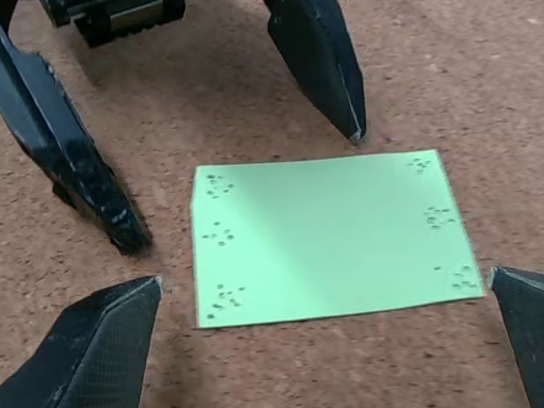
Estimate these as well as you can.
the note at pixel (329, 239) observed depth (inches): 5.1
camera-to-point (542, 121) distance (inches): 6.4
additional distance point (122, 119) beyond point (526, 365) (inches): 2.9
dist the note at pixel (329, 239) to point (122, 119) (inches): 3.1
